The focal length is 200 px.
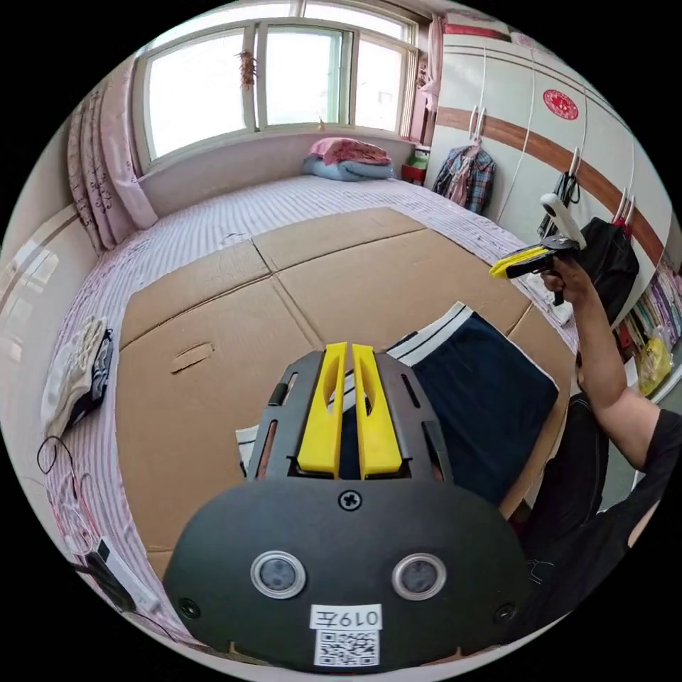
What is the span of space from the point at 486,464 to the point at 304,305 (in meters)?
0.552

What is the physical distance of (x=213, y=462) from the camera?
287mm

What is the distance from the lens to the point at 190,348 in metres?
0.427

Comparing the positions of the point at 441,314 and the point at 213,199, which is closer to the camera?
the point at 441,314

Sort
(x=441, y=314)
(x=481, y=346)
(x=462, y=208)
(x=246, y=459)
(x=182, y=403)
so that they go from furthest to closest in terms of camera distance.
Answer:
(x=462, y=208) → (x=441, y=314) → (x=481, y=346) → (x=182, y=403) → (x=246, y=459)

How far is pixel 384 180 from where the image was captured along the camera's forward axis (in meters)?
1.525

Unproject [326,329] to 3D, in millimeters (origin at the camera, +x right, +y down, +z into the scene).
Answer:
(-43, -39, 469)

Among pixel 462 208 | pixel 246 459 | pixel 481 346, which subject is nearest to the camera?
pixel 246 459

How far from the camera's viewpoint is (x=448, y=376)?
384 millimetres

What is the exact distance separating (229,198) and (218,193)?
37.2 centimetres

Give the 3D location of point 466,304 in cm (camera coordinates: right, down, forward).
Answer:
(37.7, -13.0, 54.4)

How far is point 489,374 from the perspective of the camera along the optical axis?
38.9 centimetres

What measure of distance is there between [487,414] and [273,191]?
73.41 inches

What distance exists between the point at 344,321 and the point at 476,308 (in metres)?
0.416

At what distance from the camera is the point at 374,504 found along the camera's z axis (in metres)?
0.046

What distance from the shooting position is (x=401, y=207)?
104.3 centimetres

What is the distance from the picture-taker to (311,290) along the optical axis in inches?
21.66

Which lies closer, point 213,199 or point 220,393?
point 220,393

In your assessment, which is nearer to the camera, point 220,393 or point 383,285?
point 220,393

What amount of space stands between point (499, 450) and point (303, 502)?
43.2cm

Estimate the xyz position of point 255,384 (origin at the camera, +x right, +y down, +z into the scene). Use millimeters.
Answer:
(-184, 79, 386)

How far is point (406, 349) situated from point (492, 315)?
36.8 cm

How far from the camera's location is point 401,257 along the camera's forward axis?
66.9cm
